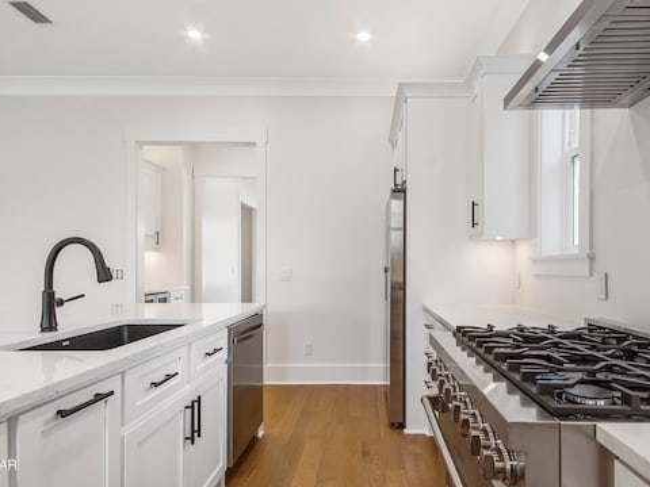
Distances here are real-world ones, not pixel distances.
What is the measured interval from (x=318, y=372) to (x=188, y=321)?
2.39 metres

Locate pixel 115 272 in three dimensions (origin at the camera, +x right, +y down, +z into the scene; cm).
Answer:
(-195, 27, 453)

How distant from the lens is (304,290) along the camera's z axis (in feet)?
14.5

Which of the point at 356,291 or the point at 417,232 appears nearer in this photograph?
the point at 417,232

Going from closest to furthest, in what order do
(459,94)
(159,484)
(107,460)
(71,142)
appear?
(107,460) → (159,484) → (459,94) → (71,142)

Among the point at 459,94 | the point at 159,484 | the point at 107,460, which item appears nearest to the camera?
the point at 107,460

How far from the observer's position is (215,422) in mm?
2199

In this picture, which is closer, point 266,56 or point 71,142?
point 266,56

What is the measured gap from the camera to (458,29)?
3.29 m

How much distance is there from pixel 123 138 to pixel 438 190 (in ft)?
10.3

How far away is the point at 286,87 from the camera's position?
174 inches

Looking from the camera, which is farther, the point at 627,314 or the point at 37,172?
the point at 37,172

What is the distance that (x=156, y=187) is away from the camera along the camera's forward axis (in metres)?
5.44

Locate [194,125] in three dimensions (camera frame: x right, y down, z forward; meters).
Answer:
(-1.23, -1.13, 4.53)

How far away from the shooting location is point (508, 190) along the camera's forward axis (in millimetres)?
2593

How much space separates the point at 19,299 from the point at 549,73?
4995 mm

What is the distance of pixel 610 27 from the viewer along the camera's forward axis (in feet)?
3.20

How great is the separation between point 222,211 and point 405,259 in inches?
139

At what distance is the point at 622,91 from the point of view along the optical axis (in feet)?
4.58

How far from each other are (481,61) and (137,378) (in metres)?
2.33

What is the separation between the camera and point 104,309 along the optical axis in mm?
4558

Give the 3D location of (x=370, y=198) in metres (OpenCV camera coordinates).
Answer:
(0.44, -0.43, 4.38)

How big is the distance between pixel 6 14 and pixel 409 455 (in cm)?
403
